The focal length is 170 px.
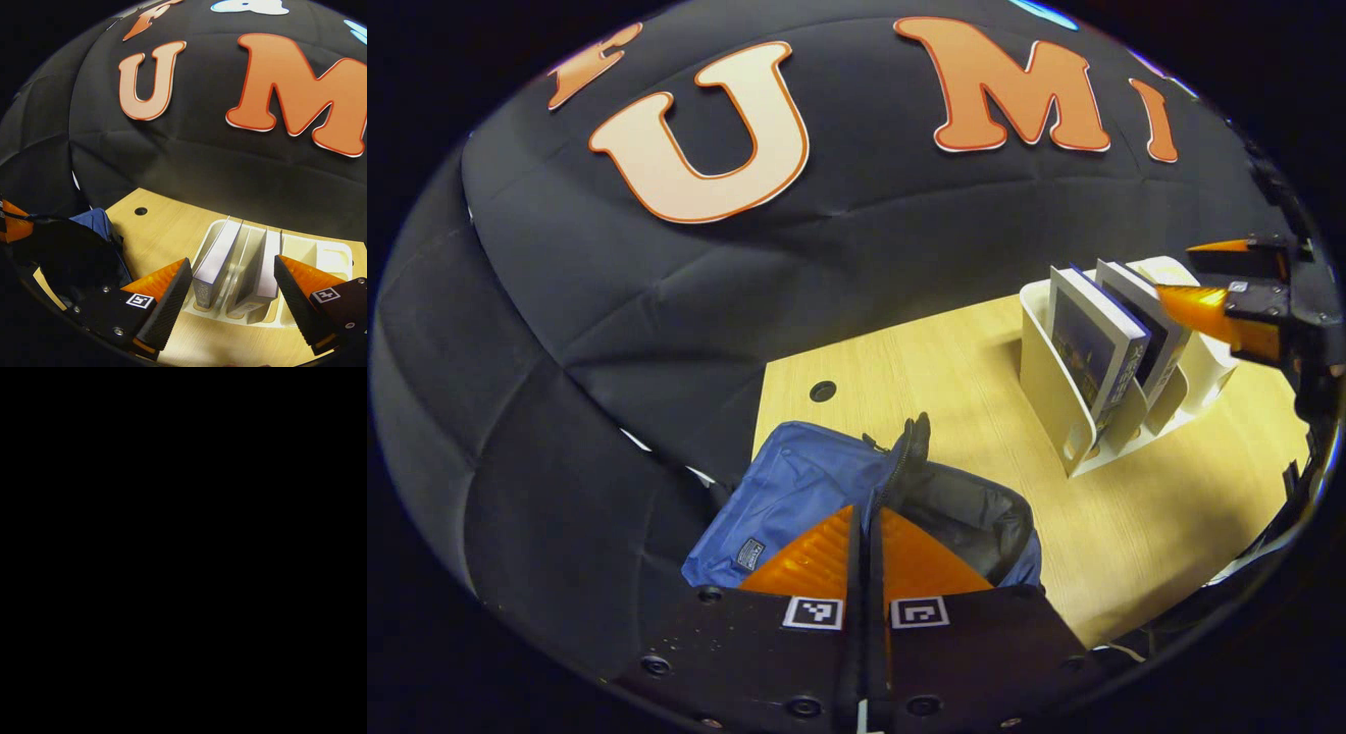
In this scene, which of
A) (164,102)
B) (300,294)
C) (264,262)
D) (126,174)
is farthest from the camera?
(126,174)

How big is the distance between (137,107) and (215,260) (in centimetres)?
52.7

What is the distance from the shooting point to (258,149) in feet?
1.196

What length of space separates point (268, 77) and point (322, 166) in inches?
10.83

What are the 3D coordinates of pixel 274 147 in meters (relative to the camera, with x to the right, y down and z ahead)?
(0.210, -0.102, 0.336)

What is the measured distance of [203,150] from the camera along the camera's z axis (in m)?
0.458

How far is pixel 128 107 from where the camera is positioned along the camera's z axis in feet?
1.653

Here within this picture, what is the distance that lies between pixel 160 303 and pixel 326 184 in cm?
46.0

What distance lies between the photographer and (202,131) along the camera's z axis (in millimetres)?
417

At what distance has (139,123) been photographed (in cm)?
52.3

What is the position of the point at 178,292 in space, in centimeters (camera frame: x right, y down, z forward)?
(-1.0, 9.0, 9.7)

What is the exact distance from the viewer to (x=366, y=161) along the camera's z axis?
0.197m

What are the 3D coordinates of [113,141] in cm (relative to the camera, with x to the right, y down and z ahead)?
(-30.8, -19.4, 63.6)

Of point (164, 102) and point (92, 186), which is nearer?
point (164, 102)

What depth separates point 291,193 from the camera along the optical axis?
39.2cm

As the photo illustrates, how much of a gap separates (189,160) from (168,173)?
0.124m

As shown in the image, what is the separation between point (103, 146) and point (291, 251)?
2.624ft

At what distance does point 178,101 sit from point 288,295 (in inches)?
18.70

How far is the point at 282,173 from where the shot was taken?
36.8cm

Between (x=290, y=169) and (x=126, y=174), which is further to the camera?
(x=126, y=174)

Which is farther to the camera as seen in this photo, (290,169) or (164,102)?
(164,102)

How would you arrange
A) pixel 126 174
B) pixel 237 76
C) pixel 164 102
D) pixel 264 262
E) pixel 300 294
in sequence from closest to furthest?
pixel 300 294 < pixel 264 262 < pixel 237 76 < pixel 164 102 < pixel 126 174

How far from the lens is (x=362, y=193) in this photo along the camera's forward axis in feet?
0.790
